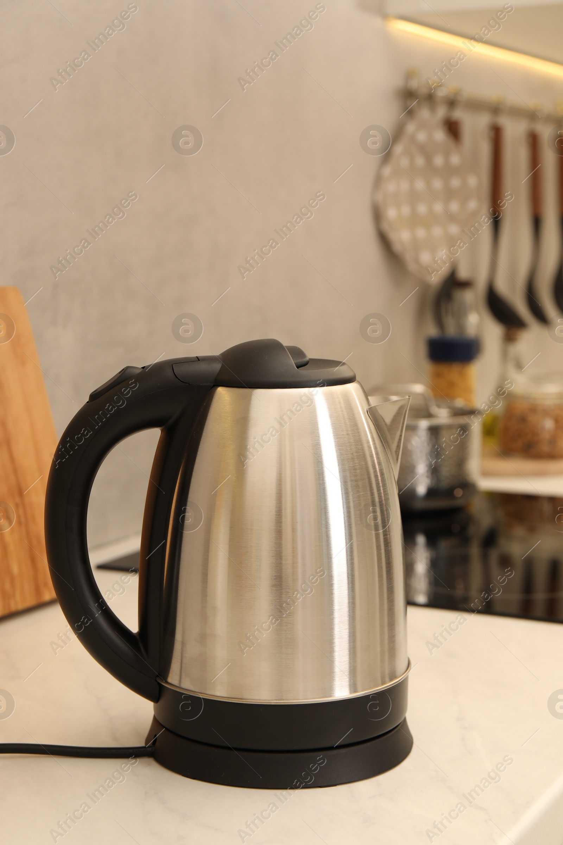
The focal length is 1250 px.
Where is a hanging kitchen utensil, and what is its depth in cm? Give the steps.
Pixel: (449, 279)
Opposite edges: (441, 333), (454, 120)
Size in pixels = √((454 - 441)² + (333 - 120)²) = 213 px
Real size ≈ 27.8 cm
Depth = focal length × real size / size in pixels = 1250 × 27.8 / 213 = 163.1 cm
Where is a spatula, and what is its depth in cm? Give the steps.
Pixel: (536, 228)
Opposite edges: (532, 130), (539, 321)
Size in pixels = √((539 - 532)² + (321 - 130)²) = 191 px
Real size ≈ 27.0 cm
Depth = focal length × real size / size in pixels = 1250 × 27.0 / 191 = 176.7 cm
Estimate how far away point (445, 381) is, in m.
1.53
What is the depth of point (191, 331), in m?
1.29
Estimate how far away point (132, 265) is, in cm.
121.8
